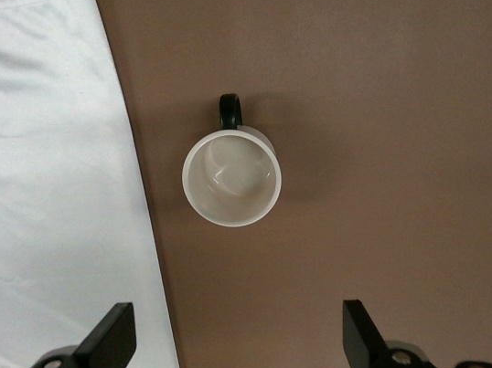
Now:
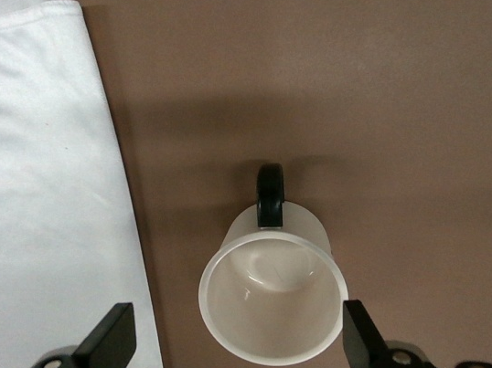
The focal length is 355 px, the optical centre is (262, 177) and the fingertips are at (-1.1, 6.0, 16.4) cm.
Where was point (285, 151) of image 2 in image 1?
[242, 89]
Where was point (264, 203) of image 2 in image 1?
[225, 118]
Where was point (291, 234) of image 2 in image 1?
[243, 131]
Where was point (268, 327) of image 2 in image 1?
[229, 208]
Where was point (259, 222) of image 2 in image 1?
[221, 127]
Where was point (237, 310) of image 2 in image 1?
[207, 197]
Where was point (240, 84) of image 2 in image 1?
[209, 41]
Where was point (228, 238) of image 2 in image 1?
[200, 141]
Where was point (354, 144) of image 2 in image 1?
[290, 84]
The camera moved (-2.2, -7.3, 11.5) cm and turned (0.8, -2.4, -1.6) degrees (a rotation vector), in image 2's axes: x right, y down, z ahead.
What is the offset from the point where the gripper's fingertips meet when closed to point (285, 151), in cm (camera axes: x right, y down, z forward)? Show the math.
Match in image 1: (242, 89)
Lens distortion: small
Corrected for the turn = (242, 89) rotated by (-0.8, 2.4, 1.6) degrees = (259, 94)
Disparity in y = 94 - 151 = -57 px
Pixels from centre = 94 - 177 = -83 px
Depth = (focal length * move down - pixels from centre * move ahead) / disparity = (355 * (-7.3) - (-83) * 11.5) / (-57) = (-2591.5 - (-954.5)) / (-57) = -1637 / (-57) = 28.7 cm
Right of the camera = (x - centre x) * depth / focal length = (285 - 262) * 28.7 / 355 = 1.9 cm
Down from the camera = (y - centre y) * depth / focal length = (151 - 177) * 28.7 / 355 = -2.1 cm
Offset = (right, down, depth) - fingertips = (1.9, -2.1, 28.7) - (-1.1, 6.0, 16.4) = (3.0, -8.1, 12.3) cm
Between the fingers? no
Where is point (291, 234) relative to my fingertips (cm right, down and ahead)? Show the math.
Match in image 1: (243, 131)
Lens distortion: small
Corrected for the turn = (243, 131) rotated by (-0.8, 2.4, 1.6) degrees = (259, 136)
Disparity in y = 136 - 234 = -98 px
Pixels from centre = 136 - 177 = -41 px
Depth = (focal length * move down - pixels from centre * move ahead) / disparity = (355 * (-7.3) - (-41) * 11.5) / (-98) = (-2591.5 - (-471.5)) / (-98) = -2120 / (-98) = 21.6 cm
Right of the camera = (x - centre x) * depth / focal length = (291 - 262) * 21.6 / 355 = 1.8 cm
Down from the camera = (y - centre y) * depth / focal length = (234 - 177) * 21.6 / 355 = 3.5 cm
Offset = (right, down, depth) - fingertips = (1.8, 3.5, 21.6) - (-1.1, 6.0, 16.4) = (2.9, -2.5, 5.2) cm
Between the fingers? no
